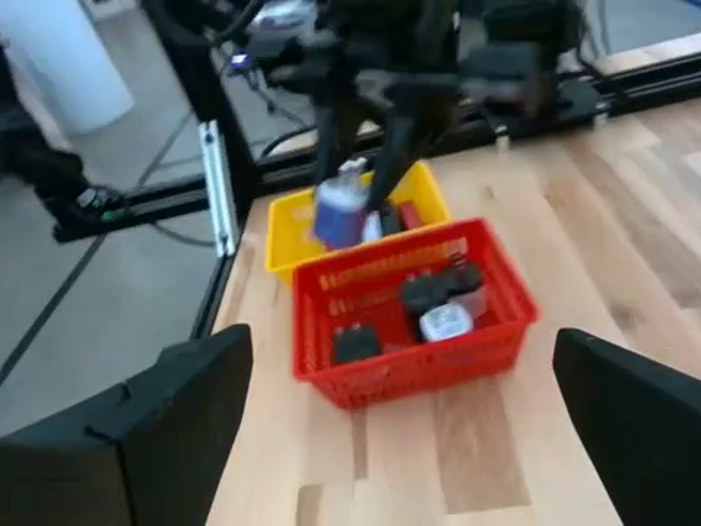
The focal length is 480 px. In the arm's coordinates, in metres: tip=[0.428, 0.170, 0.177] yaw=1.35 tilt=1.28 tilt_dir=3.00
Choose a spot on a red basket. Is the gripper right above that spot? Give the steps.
Red basket: pixel (333, 371)
Where the gripper would land: below the picture
Error right in the picture ≈ -0.064 m
Error up in the picture ≈ 0.114 m
Picture right, in the arm's axes = (cos(yaw), sin(yaw)) = (cos(1.35), sin(1.35)) = (0.219, 0.976)
Picture up, in the arm's axes = (-sin(yaw), cos(yaw)) = (-0.976, 0.219)
Move = error right × picture right + error up × picture up = -0.064 × (0.219, 0.976) + 0.114 × (-0.976, 0.219) = (-0.125, -0.037) m
New position = tip + move = (0.428, 0.170) + (-0.125, -0.037) = (0.303, 0.133) m
Length of the move = √((-0.125)² + (-0.037)²) = 0.130 m
Lined up (within 0.02 m)? 0.130 ≥ 0.02, so no
